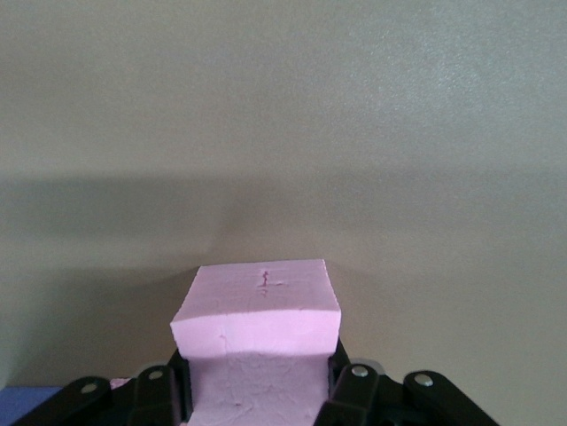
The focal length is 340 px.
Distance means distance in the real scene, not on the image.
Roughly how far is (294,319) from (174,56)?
12.6 cm

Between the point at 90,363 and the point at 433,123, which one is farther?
the point at 90,363

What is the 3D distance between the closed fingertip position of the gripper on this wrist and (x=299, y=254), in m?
0.045

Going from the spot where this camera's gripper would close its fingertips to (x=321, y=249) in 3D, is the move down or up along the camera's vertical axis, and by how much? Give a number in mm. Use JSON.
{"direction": "up", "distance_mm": 42}

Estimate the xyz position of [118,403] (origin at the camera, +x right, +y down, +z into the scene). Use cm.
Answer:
(-5.2, 5.9, 10.6)

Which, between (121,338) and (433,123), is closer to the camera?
(433,123)

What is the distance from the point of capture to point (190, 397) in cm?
13.0

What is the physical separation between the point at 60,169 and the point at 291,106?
11.6 centimetres

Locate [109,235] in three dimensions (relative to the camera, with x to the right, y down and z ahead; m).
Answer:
(-0.089, 0.011, 0.173)

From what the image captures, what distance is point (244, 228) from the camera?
17.3 centimetres

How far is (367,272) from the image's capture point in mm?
180

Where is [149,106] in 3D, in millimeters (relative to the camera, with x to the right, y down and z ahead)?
(-64, -50, 159)

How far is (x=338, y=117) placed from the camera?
16.2cm

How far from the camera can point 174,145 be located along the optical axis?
0.164 meters

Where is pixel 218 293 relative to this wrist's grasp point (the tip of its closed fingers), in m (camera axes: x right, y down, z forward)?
(-0.016, -0.028, -0.026)

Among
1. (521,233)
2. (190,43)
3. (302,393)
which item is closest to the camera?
(302,393)

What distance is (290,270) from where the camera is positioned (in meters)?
0.158

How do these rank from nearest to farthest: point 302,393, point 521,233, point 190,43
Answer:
point 302,393
point 190,43
point 521,233

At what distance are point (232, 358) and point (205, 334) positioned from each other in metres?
0.014

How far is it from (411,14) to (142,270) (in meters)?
0.179

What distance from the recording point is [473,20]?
15.4 centimetres

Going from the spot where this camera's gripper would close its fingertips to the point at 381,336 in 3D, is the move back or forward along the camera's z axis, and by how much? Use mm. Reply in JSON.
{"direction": "forward", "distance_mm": 25}

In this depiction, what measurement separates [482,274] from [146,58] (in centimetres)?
19.9

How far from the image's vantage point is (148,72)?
15.6 centimetres

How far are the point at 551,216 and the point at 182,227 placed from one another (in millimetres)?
189

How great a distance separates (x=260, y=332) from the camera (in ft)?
0.398

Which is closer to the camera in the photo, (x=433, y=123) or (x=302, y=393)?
(x=302, y=393)
